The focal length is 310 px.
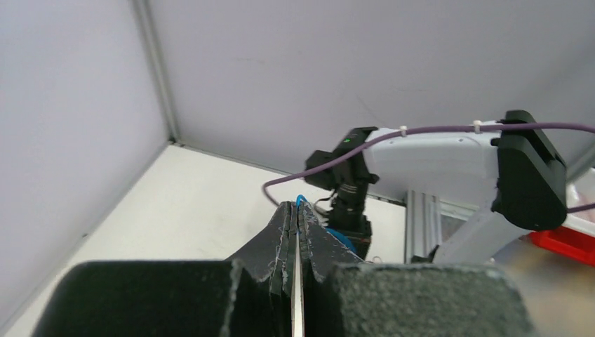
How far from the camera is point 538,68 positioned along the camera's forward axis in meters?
0.548

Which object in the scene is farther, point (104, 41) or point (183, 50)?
point (183, 50)

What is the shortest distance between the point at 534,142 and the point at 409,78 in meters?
0.343

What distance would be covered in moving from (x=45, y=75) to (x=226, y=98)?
37.1 cm

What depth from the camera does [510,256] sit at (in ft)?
2.438

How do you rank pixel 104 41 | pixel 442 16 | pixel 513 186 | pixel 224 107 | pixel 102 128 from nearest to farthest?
pixel 513 186, pixel 442 16, pixel 104 41, pixel 102 128, pixel 224 107

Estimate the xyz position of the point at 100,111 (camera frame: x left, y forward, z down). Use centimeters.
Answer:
(43.2, 64.7, -12.9)

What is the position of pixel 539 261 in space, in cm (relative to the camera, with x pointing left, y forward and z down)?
(-58.8, 74.3, 22.3)

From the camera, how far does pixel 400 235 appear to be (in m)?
0.760

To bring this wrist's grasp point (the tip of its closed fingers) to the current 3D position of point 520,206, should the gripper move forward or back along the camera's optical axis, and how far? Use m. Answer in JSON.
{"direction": "forward", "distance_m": 0.167}

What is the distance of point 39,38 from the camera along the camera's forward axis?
0.482 m

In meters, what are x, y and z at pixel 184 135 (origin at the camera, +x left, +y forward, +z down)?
(0.358, 0.931, -0.111)

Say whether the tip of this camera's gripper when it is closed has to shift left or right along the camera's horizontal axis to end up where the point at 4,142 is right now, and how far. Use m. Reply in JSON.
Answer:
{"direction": "left", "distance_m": 0.470}

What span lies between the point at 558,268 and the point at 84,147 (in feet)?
3.688

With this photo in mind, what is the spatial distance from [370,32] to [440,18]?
125 mm

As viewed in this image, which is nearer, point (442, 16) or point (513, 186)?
point (513, 186)

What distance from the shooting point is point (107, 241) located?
26.69 inches

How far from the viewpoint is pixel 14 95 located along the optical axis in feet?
1.544

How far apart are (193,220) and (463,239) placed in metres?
0.581

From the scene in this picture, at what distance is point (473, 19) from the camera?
52.4cm

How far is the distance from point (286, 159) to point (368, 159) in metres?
0.445

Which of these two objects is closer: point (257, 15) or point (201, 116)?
point (257, 15)

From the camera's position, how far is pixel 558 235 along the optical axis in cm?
73.3

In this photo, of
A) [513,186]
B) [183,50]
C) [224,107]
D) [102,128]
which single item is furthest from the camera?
[224,107]

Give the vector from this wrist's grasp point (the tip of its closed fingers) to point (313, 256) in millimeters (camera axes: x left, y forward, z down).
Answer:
(-5, -70, 4)

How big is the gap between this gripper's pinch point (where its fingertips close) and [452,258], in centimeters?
40.4

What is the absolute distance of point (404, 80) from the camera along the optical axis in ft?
2.077
